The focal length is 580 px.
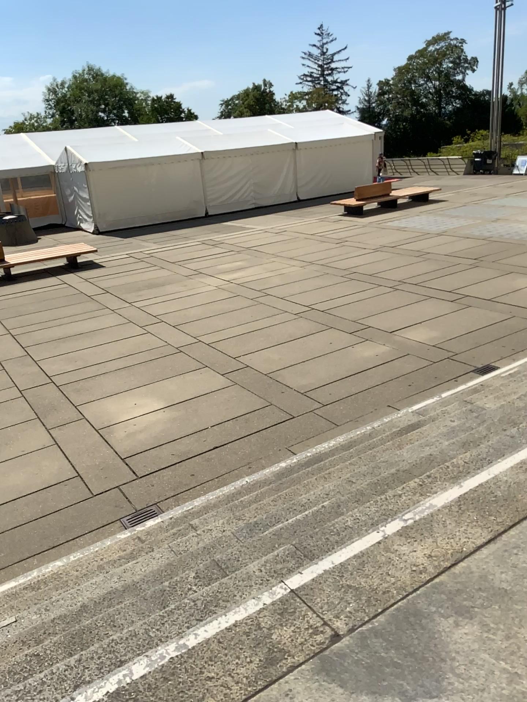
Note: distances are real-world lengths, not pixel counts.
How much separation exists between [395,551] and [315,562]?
31 cm

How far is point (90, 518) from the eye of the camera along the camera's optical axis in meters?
4.58

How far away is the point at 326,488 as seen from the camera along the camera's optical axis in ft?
11.4

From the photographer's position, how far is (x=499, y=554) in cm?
215

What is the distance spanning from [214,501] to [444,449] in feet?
5.58

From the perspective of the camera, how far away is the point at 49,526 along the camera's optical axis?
447 centimetres

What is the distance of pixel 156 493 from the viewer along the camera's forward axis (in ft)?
16.0

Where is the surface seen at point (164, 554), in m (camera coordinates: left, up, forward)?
(0.52, -1.13, 3.12)

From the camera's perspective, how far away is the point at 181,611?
2.25 m

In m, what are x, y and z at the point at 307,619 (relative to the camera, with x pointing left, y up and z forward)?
(-0.15, -0.93, 1.95)

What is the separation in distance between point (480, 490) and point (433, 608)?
0.76m

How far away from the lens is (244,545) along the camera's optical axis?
277 cm

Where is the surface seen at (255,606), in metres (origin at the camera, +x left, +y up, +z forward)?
(0.02, -0.91, 2.02)

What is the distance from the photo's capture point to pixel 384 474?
3.37 meters

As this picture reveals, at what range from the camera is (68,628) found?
2439 millimetres
